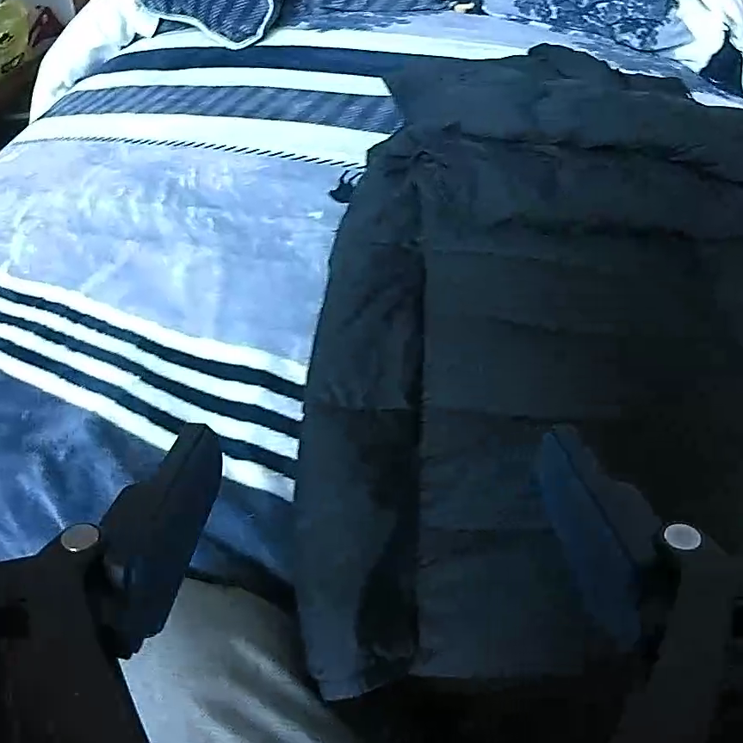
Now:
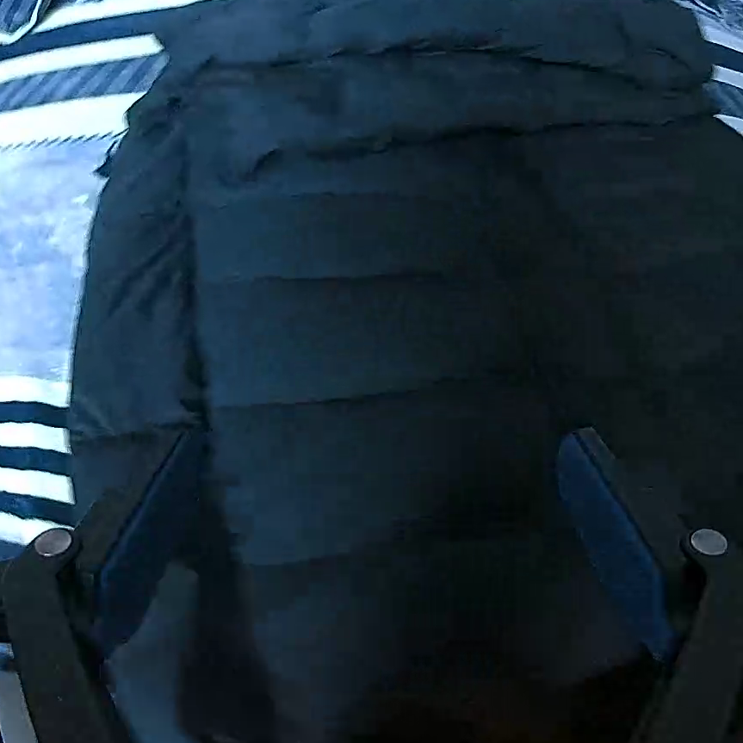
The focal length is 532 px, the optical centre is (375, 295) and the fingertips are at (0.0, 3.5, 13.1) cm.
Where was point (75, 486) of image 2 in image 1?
[301, 442]
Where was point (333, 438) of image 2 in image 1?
[518, 445]
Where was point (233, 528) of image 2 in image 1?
[424, 496]
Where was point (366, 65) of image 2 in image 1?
[580, 156]
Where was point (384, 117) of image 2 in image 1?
[592, 206]
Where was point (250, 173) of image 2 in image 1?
[479, 230]
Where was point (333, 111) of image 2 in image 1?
[553, 193]
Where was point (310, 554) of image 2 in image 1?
[480, 526]
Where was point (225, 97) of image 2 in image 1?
[468, 163]
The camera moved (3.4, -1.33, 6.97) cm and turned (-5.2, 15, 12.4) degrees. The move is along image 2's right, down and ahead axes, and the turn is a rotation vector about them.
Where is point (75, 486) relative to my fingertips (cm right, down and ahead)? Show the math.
Same point in image 1: (301, 442)
Lens distortion: too large to triangulate
Depth ≈ 17.8 cm
Right of the camera ≈ -12.0 cm
Down from the camera ≈ 7.6 cm
Offset = (right, down, depth) − fingertips = (-12.0, 7.6, 17.8) − (0.0, 3.5, 13.1) = (-12.0, 4.1, 4.7) cm
If I closed now, would that point be between the fingertips? no
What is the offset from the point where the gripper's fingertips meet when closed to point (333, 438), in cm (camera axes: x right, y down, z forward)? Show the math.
Same point in image 1: (518, 445)
Lens distortion: too large to triangulate
Depth ≈ 20.3 cm
Right of the camera ≈ -1.7 cm
Down from the camera ≈ 5.6 cm
Offset = (right, down, depth) − fingertips = (-1.7, 5.6, 20.3) − (0.0, 3.5, 13.1) = (-1.7, 2.1, 7.2) cm
If I closed now, would that point be between the fingertips? no
